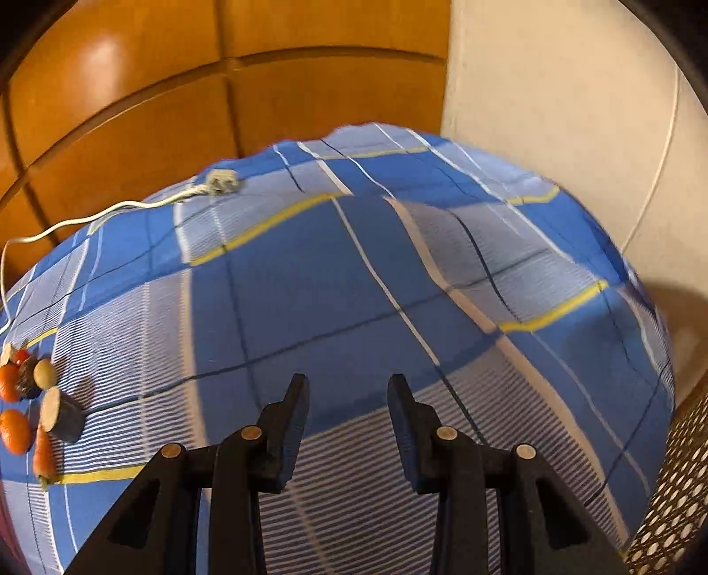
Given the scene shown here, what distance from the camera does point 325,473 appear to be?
0.109 m

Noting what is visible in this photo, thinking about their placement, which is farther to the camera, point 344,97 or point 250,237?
point 344,97

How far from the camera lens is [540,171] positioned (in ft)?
1.028

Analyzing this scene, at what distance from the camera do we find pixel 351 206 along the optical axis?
0.197m

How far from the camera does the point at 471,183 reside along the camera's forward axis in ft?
0.956

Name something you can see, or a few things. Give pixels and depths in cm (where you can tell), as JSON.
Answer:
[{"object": "blue plaid tablecloth", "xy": [310, 283], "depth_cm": 18.2}, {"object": "small carrot", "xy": [43, 456]}]

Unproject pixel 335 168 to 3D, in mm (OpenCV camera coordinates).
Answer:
(-16, -168, 298)

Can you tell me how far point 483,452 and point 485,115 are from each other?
526 millimetres

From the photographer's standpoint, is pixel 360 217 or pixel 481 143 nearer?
pixel 360 217

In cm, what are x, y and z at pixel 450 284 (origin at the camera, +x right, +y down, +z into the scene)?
(7.2, -1.7, 18.2)

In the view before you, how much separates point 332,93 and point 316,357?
411 millimetres

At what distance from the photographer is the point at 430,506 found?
9.7 centimetres

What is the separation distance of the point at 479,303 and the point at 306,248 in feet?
0.422

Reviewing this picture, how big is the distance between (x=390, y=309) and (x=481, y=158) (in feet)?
1.078

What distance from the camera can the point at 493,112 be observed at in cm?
33.4

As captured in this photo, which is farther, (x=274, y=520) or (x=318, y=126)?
(x=318, y=126)

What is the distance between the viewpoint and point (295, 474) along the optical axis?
4.25 inches

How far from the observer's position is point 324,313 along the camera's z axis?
167mm
